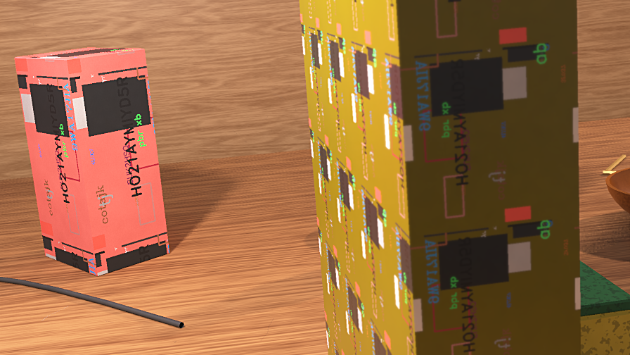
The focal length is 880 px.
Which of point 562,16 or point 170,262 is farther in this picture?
point 170,262

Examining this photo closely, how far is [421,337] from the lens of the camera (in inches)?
10.80

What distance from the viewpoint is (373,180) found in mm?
311

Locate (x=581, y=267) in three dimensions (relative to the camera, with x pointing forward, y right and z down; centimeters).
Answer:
(51.0, 15.4, 5.2)

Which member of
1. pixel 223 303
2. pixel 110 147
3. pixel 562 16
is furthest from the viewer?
pixel 110 147

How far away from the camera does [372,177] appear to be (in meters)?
0.313

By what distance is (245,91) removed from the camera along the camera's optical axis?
1.164 meters

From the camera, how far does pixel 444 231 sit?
0.879 ft

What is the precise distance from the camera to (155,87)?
115.0cm

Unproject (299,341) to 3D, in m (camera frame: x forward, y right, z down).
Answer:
(0.533, -0.010, 0.099)

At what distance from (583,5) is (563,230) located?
989mm

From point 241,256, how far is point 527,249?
45.0 cm

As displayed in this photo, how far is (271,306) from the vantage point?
59.2cm

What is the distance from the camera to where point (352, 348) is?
1.324 feet

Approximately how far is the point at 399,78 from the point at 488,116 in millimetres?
30

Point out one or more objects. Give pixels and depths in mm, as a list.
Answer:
- hex key (614,165): 883 mm
- box (93,157): 668 mm

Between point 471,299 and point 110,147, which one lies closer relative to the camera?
point 471,299

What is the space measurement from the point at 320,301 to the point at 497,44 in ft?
1.188
